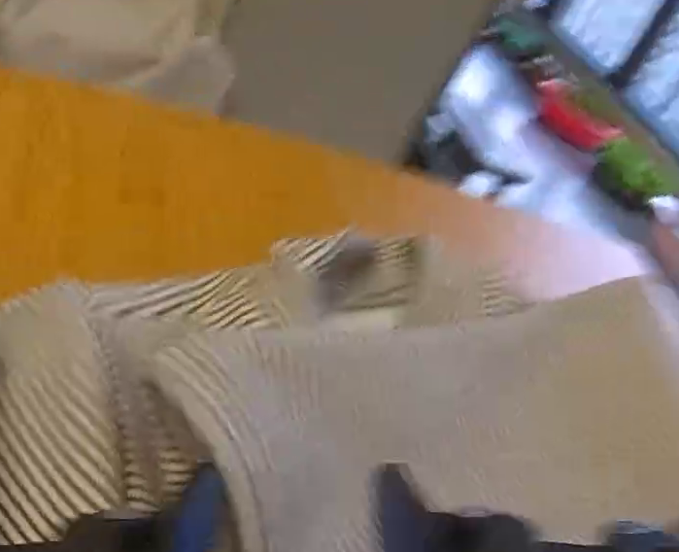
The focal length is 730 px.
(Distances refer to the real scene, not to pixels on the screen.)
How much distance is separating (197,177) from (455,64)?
43.6 cm

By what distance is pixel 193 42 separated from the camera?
0.62 meters

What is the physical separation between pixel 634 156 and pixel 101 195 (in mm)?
2397

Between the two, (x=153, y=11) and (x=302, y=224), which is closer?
(x=302, y=224)

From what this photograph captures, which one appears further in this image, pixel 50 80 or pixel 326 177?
pixel 326 177

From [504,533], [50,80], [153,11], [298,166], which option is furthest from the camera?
[153,11]

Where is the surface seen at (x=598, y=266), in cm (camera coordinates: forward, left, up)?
(47.2, -17.6, 0.7)

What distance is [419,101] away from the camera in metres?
0.72

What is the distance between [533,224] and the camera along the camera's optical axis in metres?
0.47

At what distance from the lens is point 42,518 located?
14.4cm

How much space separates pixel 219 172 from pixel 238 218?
0.109 ft

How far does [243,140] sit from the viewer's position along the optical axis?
37.9cm

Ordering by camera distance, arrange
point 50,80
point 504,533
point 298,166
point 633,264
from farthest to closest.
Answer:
point 633,264 → point 298,166 → point 50,80 → point 504,533

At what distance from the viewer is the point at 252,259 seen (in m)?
0.31

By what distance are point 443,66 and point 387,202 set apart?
0.35 meters

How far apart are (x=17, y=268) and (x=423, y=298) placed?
155mm

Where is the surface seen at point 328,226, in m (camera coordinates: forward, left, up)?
(0.353, 0.005, 0.024)

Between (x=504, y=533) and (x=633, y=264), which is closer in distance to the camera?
(x=504, y=533)

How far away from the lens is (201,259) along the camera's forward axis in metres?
0.29

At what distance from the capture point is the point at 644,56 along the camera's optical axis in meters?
2.77

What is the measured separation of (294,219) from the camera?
0.35 m

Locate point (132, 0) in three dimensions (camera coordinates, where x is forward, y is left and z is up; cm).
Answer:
(62.9, 19.0, 25.9)

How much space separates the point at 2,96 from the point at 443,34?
464 millimetres
